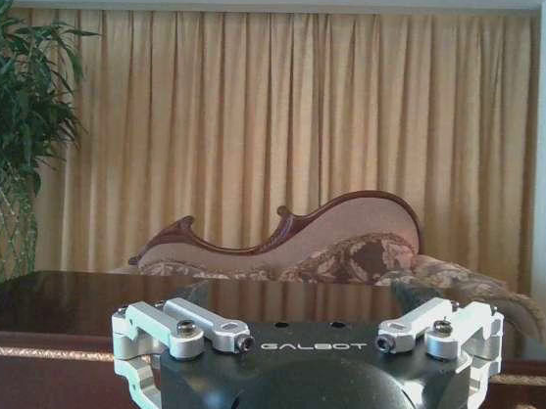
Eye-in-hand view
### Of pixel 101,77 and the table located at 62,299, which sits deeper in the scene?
Pixel 101,77

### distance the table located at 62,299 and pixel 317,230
1.54 m

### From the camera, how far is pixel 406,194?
2.76 m

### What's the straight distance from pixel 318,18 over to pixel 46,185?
2.36 m

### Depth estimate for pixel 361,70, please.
2.78 m

